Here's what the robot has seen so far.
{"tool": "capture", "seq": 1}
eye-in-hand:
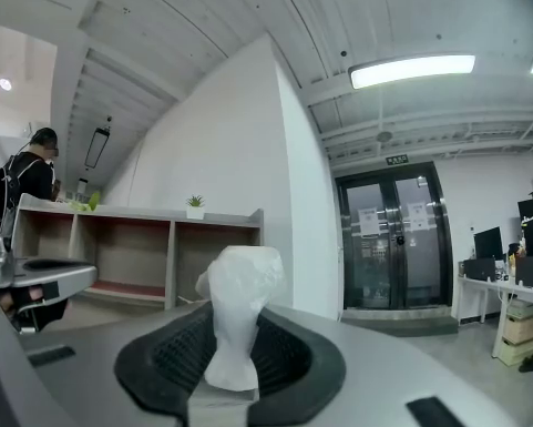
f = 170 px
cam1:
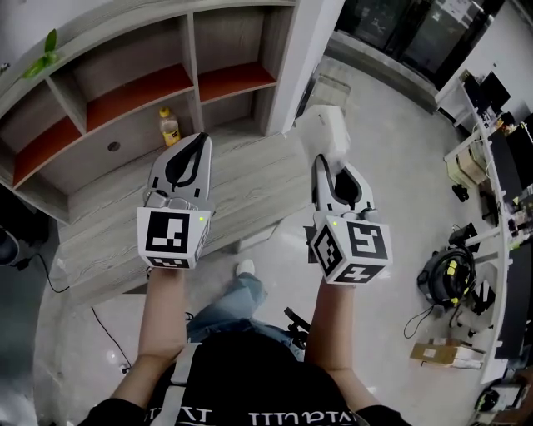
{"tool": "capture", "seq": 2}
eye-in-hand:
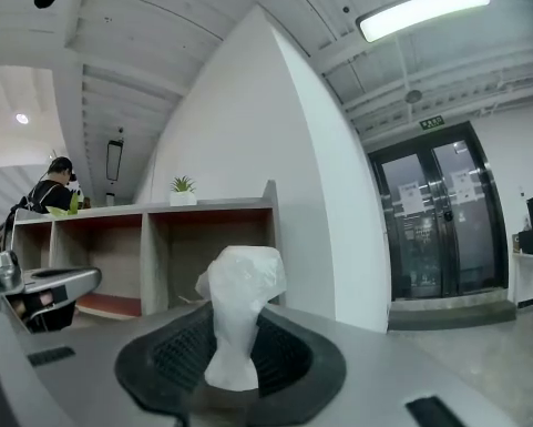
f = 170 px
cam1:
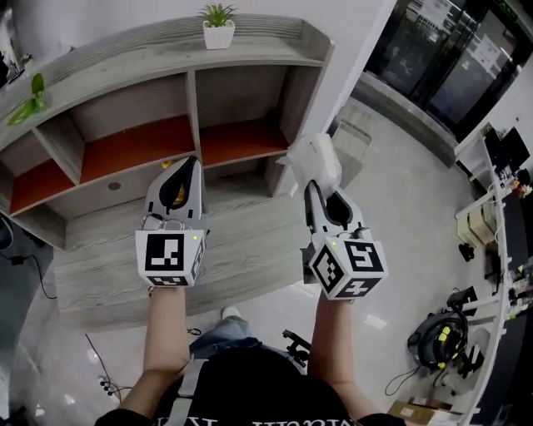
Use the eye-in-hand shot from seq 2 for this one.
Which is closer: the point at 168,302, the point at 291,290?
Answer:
The point at 168,302.
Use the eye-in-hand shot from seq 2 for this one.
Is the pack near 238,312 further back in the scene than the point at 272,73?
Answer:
No.
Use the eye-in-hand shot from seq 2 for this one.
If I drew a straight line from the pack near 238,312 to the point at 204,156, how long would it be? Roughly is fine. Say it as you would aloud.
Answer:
Ninety-one centimetres.
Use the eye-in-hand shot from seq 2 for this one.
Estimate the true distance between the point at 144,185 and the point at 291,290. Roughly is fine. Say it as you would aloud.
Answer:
Two hundred eighty-three centimetres.
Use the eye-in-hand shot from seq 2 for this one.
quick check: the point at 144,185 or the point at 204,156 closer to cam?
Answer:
The point at 204,156.
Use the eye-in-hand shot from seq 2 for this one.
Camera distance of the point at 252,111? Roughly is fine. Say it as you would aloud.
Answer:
Sixty-three centimetres.
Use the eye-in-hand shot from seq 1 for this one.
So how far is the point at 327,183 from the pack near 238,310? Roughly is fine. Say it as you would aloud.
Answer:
One hundred eighty-eight centimetres.
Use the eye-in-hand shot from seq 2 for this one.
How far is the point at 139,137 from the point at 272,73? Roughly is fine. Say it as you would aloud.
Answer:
Two hundred forty-six centimetres.
